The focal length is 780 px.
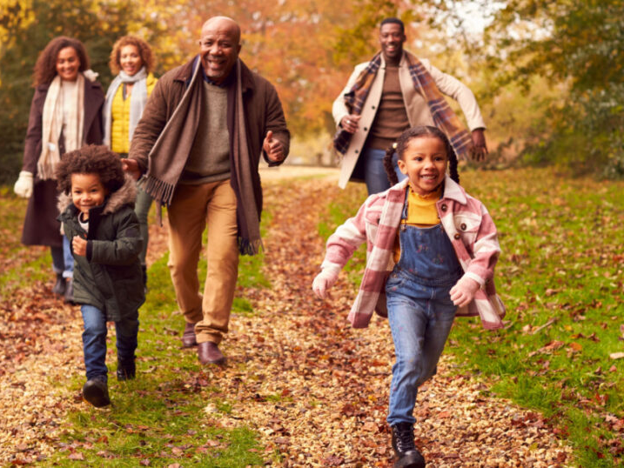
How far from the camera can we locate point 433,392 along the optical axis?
5.15 meters

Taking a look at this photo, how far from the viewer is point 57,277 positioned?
26.6 feet

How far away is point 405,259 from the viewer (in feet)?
13.0

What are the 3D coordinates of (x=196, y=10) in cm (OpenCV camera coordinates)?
(-399, -769, 2690)

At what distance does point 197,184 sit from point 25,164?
2.89 meters

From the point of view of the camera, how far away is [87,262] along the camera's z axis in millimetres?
4603

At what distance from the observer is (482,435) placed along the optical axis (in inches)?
172

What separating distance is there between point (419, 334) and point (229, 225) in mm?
2017

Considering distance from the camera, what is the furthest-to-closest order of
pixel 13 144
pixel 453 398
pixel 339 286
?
pixel 13 144 > pixel 339 286 > pixel 453 398

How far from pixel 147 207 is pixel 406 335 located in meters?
3.74

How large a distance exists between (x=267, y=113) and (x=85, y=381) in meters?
2.19

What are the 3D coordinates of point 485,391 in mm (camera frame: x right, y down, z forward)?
(1111, 1014, 5028)

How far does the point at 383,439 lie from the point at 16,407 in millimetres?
2225

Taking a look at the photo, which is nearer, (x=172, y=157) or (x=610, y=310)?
(x=172, y=157)

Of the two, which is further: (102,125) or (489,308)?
(102,125)

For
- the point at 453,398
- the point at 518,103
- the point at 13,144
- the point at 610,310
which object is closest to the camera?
the point at 453,398

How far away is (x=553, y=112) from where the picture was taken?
2094cm

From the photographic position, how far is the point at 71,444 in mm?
4123

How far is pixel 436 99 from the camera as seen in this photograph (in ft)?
21.3

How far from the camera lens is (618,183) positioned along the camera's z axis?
17.0m

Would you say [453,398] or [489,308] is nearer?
[489,308]

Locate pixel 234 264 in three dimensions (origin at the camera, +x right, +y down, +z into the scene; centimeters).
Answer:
(-55, 22, 557)

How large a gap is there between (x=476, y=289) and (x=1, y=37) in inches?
610
